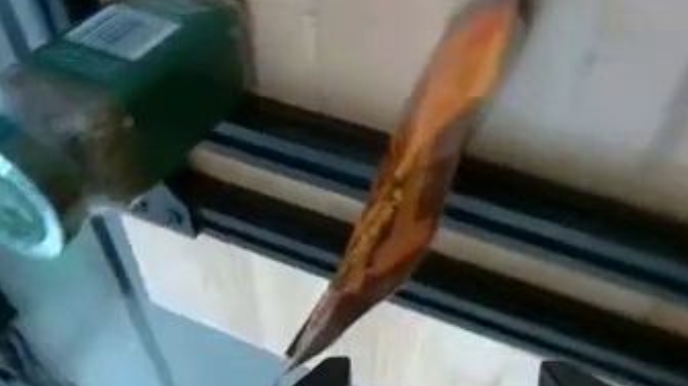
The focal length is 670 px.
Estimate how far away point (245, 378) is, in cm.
258.2
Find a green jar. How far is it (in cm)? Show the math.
Pixel: (103, 107)
Opposite edges: (56, 39), (157, 183)
Apparent span = √((157 − 56)² + (183 − 39)²) = 176 px
Real span ≈ 5.3 cm
Depth = focal length × real span ÷ apparent span = 670 × 5.3 ÷ 176 = 20.2 cm
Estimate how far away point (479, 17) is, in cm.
19.1
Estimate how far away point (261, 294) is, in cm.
37.4
